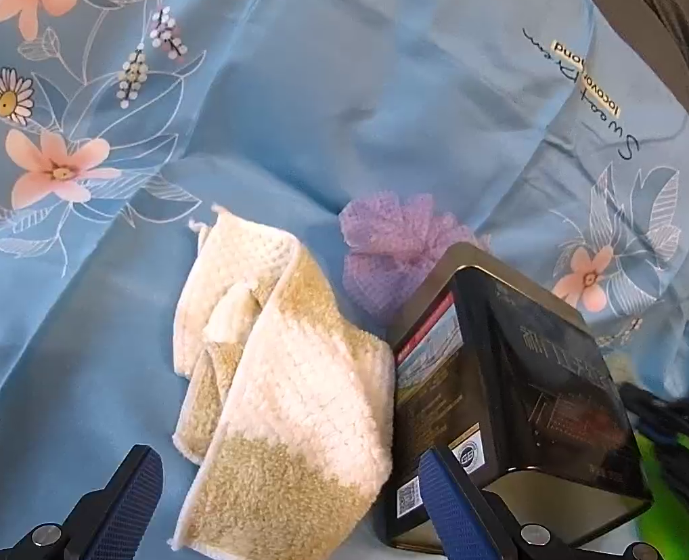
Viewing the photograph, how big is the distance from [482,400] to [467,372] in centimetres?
1.9

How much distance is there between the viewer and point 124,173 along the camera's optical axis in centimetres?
28.9

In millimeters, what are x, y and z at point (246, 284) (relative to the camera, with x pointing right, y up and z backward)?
(-50, -2, -209)

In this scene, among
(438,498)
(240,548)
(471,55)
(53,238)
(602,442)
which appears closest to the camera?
(438,498)

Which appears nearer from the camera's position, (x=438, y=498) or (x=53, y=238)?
(x=438, y=498)

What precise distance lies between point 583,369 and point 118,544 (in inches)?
8.50

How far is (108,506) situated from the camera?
0.067 metres

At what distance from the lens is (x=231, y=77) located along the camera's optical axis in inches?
11.80

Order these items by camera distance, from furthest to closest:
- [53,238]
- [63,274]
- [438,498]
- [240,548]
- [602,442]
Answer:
[53,238], [63,274], [602,442], [240,548], [438,498]

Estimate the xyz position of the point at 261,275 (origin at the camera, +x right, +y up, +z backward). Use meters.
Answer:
(-0.043, 0.002, -0.214)

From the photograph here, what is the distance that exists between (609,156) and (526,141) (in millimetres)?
102

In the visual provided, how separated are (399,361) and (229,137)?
229mm

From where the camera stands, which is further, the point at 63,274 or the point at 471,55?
the point at 471,55

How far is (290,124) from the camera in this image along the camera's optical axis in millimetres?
322

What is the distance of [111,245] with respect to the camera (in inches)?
8.46

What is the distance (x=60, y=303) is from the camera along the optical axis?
0.556 ft

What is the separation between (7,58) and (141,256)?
0.239 metres

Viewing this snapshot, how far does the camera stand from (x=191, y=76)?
11.73 inches

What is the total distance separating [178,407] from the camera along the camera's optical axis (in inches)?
6.63

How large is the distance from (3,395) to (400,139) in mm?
318

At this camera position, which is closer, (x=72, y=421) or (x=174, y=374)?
(x=72, y=421)

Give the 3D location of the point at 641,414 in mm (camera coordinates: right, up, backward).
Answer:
(195, -76, -209)

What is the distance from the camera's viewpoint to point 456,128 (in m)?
0.320
